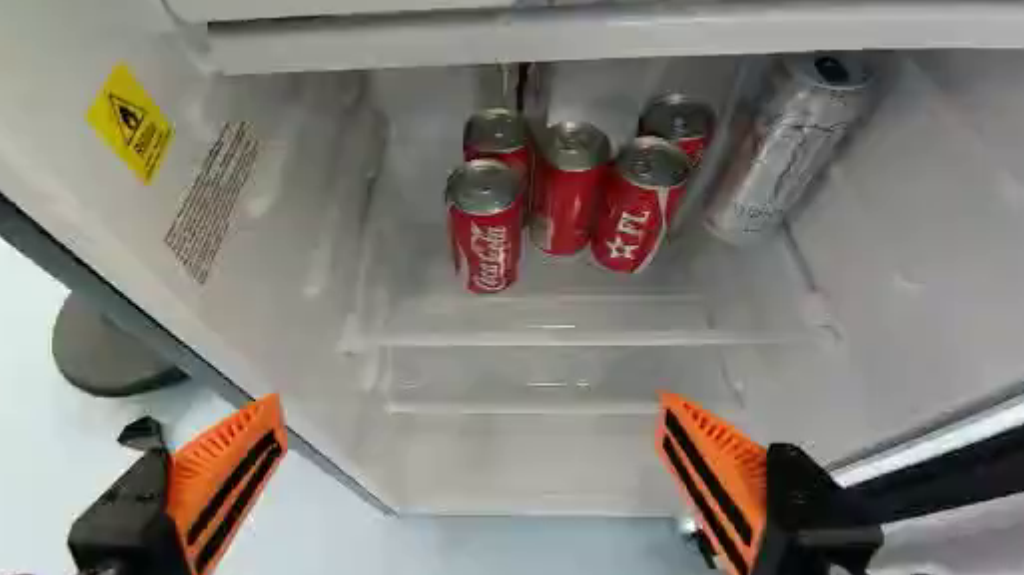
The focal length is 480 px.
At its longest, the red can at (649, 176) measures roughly 0.109 m.
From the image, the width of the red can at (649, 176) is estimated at 0.052 m.
